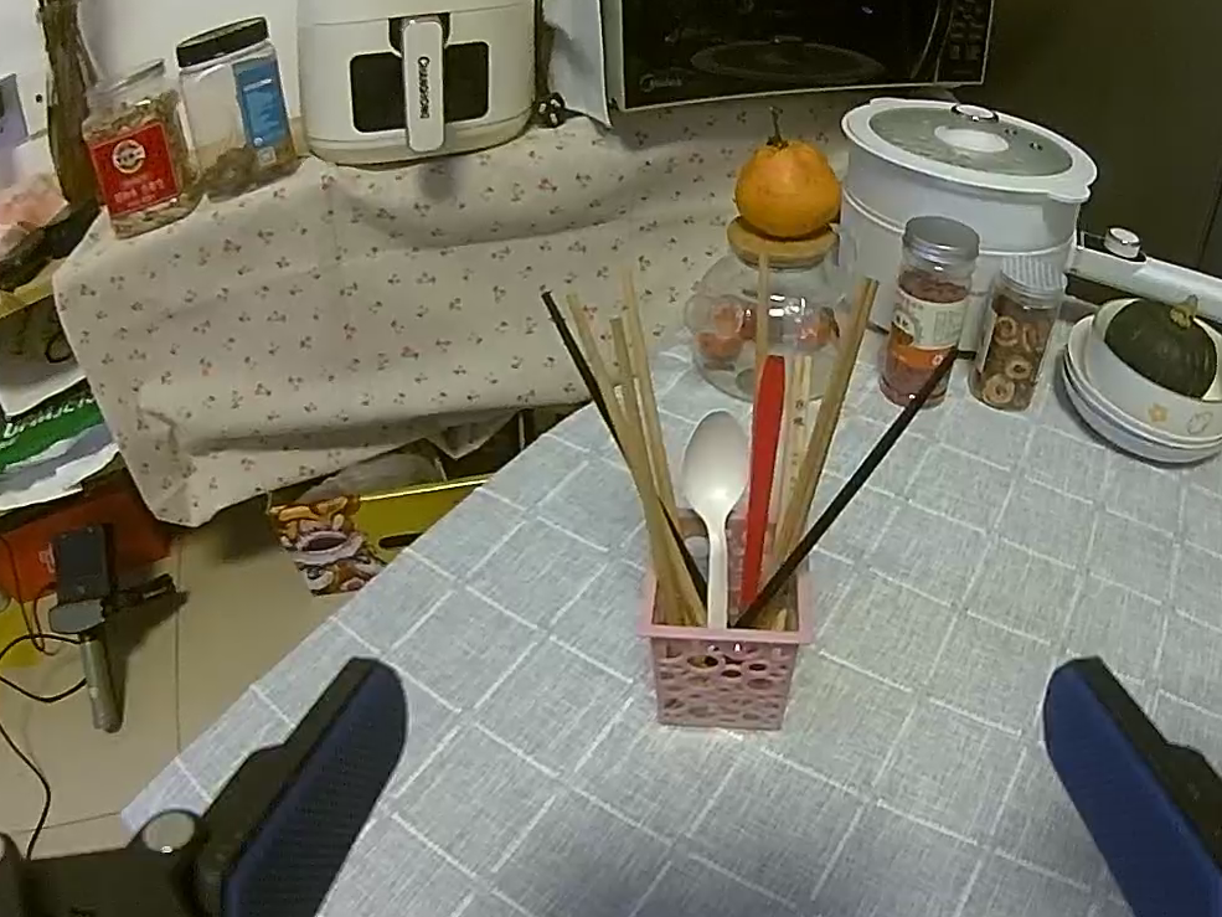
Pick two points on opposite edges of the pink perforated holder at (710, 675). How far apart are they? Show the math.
Actual size ≈ 7.1 cm
Edges: (648, 654), (801, 650)
Apparent size = sqrt((801 - 648)^2 + (654 - 650)^2) = 153 px
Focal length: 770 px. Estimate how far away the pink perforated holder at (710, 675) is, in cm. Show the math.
Distance = focal length * actual size / apparent size = 770 * 7.1 / 153 = 35.7 cm
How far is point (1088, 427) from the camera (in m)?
0.601
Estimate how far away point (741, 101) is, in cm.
72.4
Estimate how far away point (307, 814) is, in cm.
7.8
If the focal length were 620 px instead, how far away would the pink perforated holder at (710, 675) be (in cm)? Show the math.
Distance = focal length * actual size / apparent size = 620 * 7.1 / 153 = 28.8 cm
